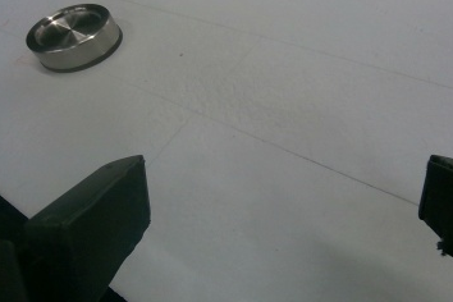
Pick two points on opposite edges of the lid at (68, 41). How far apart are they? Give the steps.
Actual size ≈ 6.7 cm
Opposite edges: (37, 57), (112, 19)
Size in pixels = √((112 − 37)² + (57 − 19)²) = 84 px
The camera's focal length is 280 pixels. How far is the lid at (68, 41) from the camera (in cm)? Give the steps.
Distance from the camera = focal length × actual size / size in pixels = 280 × 6.7 / 84 = 22.3 cm
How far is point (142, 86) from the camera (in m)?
0.214
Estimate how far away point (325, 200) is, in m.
0.149
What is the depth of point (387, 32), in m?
0.220
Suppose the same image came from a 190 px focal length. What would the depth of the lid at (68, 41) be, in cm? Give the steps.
Distance from the camera = focal length × actual size / size in pixels = 190 × 6.7 / 84 = 15.2 cm
